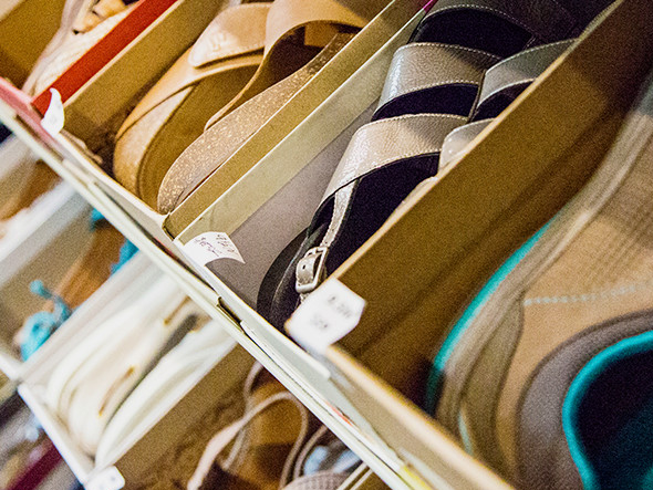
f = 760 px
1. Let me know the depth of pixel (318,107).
555mm
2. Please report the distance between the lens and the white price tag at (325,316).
404mm
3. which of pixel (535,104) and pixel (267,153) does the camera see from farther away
Pixel (267,153)
